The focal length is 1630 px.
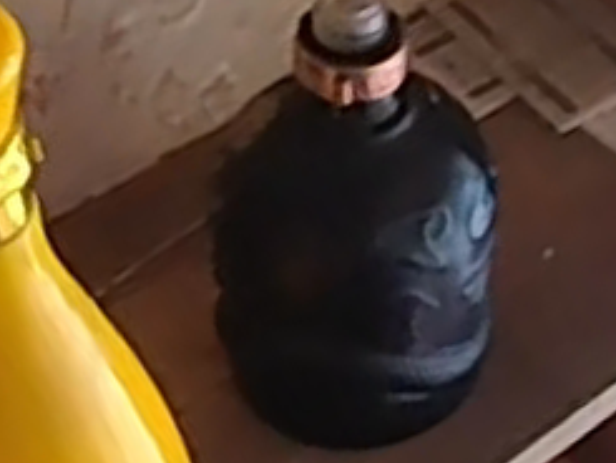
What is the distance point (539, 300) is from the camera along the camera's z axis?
2.111 ft

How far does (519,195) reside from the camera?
669 millimetres

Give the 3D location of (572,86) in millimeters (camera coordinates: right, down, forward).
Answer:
(118, -65, 729)

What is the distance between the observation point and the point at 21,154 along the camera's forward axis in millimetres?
399

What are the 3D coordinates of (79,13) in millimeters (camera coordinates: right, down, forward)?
(-88, -84, 637)

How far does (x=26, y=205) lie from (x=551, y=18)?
396mm

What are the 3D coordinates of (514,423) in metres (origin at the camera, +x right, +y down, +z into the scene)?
(0.077, 0.072, 0.606)

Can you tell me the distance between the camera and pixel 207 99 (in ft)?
2.342

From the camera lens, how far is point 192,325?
0.630 metres

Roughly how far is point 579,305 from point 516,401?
56 millimetres

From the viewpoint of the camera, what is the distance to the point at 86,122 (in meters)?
0.667

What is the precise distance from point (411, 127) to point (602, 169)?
0.180m

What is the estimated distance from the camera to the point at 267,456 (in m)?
0.600

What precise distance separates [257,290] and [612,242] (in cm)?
17.3

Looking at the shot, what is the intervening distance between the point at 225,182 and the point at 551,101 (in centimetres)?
21.8

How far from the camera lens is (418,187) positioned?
54.6 cm

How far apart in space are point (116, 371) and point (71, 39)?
0.205 m

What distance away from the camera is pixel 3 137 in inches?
15.33
